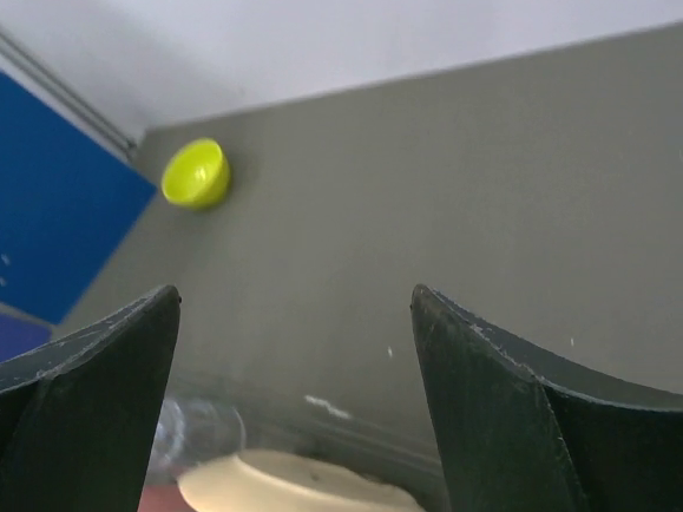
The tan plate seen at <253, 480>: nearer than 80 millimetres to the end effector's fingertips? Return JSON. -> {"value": false}
